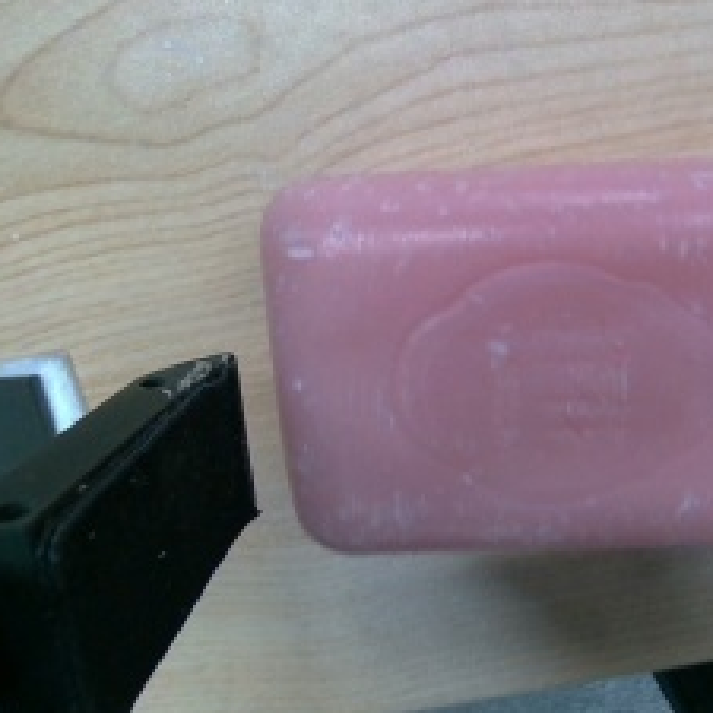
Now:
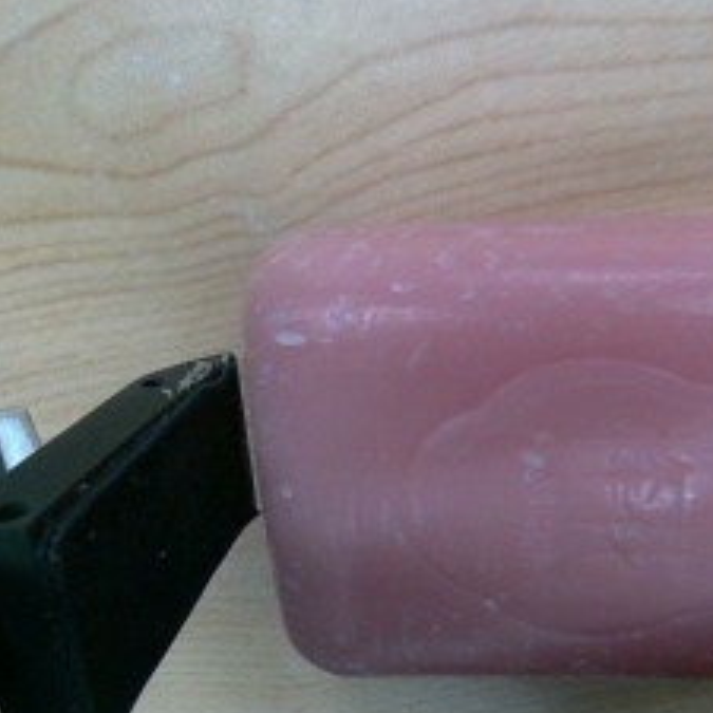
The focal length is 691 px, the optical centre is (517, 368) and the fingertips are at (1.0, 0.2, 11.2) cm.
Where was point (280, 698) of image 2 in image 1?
[290, 615]
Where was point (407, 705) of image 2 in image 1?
[404, 617]
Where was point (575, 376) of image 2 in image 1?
[532, 282]
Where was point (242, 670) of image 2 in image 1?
[255, 589]
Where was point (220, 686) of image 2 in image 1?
[236, 604]
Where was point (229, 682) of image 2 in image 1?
[244, 601]
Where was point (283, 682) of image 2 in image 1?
[292, 599]
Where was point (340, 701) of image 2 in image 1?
[344, 616]
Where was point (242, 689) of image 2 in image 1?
[255, 607]
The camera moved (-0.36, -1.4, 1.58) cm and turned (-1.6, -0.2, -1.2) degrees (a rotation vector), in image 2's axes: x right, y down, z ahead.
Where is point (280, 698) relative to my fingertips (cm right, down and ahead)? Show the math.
Match in image 1: (290, 615)
Lens distortion: small
Without the rotation = (290, 615) rotated by (1.6, 0.2, 1.2) degrees = (290, 588)
Disparity in y = 588 - 698 = -110 px
Pixels from centre = 588 - 368 = 220 px
Depth = (focal length · move down - pixels from centre · move ahead) / disparity = (691 · (-1.4) - 220 · 1.58) / (-110) = (-967.4 - 347.6) / (-110) = -1315 / (-110) = 12.0 cm
Right of the camera = (x - centre x) · depth / focal length = (280 - 517) · 12.0 / 691 = -4.1 cm
Down from the camera = (y - centre y) · depth / focal length = (698 - 368) · 12.0 / 691 = 5.7 cm
From the fingertips = (right, down, depth) - fingertips = (-4.1, 5.7, 12.0) - (1.0, 0.2, 11.2) = (-5.1, 5.5, 0.8) cm
Between the fingers? no
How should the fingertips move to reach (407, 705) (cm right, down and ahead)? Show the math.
Match in image 1: (404, 617)
Lens distortion: small
Without the rotation = (404, 617) rotated by (1.6, 0.2, 1.2) degrees = (403, 593)
Disparity in y = 593 - 705 = -112 px
Pixels from centre = 593 - 368 = 225 px
Depth = (focal length · move down - pixels from centre · move ahead) / disparity = (691 · (-1.4) - 225 · 1.58) / (-112) = (-967.4 - 355.5) / (-112) = -1322.9 / (-112) = 11.8 cm
Right of the camera = (x - centre x) · depth / focal length = (407 - 517) · 11.8 / 691 = -1.9 cm
Down from the camera = (y - centre y) · depth / focal length = (705 - 368) · 11.8 / 691 = 5.8 cm
From the fingertips = (right, down, depth) - fingertips = (-1.9, 5.8, 11.8) - (1.0, 0.2, 11.2) = (-2.9, 5.6, 0.6) cm
Between the fingers? no
